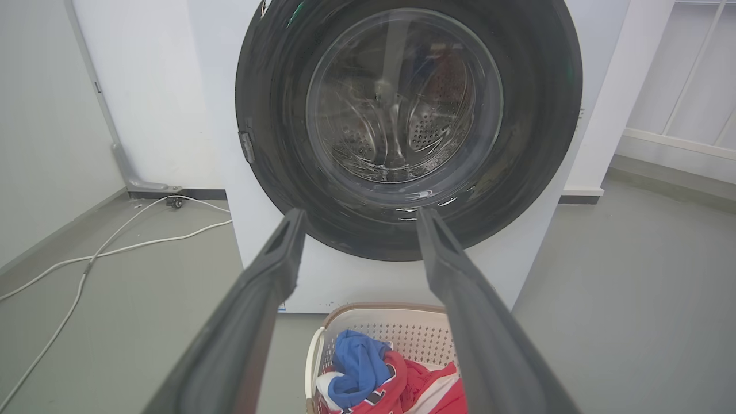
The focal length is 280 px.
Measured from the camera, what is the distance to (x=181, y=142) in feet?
3.496

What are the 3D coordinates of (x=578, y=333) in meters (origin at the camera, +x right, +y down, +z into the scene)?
(0.516, 0.326, 0.658)

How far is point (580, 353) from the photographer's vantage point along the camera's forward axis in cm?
61.3

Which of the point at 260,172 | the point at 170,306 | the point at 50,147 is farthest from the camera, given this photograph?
the point at 50,147

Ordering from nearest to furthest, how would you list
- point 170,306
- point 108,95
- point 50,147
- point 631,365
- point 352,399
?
point 352,399
point 631,365
point 170,306
point 50,147
point 108,95

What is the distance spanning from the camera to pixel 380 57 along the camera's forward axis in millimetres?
426

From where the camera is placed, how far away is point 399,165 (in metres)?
0.534

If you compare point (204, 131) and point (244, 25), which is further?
point (204, 131)

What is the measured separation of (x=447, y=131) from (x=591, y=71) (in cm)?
22.4

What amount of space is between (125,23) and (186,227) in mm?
704

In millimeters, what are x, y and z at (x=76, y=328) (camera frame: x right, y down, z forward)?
(-702, 316, 644)

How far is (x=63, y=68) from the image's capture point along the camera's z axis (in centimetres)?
84.6

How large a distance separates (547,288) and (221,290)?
910 mm

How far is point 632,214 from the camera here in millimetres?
1114

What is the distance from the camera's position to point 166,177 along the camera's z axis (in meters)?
1.136

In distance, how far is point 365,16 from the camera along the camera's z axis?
1.235ft

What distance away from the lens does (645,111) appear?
1.416 meters

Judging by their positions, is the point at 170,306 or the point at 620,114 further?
the point at 620,114

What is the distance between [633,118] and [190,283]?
2.153 m

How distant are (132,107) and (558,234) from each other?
162.3 centimetres

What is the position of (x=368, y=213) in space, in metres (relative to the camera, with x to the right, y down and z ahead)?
(0.006, 0.027, 0.501)

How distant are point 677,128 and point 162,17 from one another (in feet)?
7.611

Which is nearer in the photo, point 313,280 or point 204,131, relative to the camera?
point 313,280
